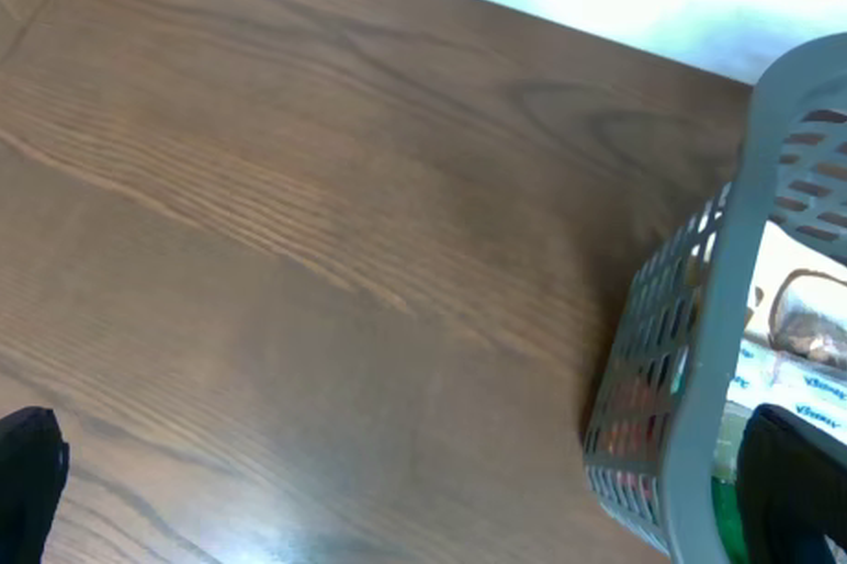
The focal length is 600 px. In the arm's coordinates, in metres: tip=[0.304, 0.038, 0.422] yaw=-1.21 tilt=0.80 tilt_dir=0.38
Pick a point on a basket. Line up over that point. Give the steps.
Basket: at (835, 179)
Going straight down, the gripper lands at: (358, 450)
Offset right in the picture ≈ 0.294 m
Offset up in the picture ≈ 0.158 m
Picture right, in the arm's axes = (cos(yaw), sin(yaw)) = (cos(-1.21), sin(-1.21)) = (0.353, -0.936)
Picture up, in the arm's axes = (-sin(yaw), cos(yaw)) = (0.936, 0.353)
Move = offset right × picture right + offset up × picture up = 0.294 × (0.353, -0.936) + 0.158 × (0.936, 0.353) = (0.252, -0.219) m
Target = tip + move = (0.304, 0.038) + (0.252, -0.219) = (0.556, -0.181) m
Distance to move = √(0.252² + (-0.219)²) = 0.334 m
Lined up before the move (within 0.02 m)? 0.334 ≥ 0.02, so no
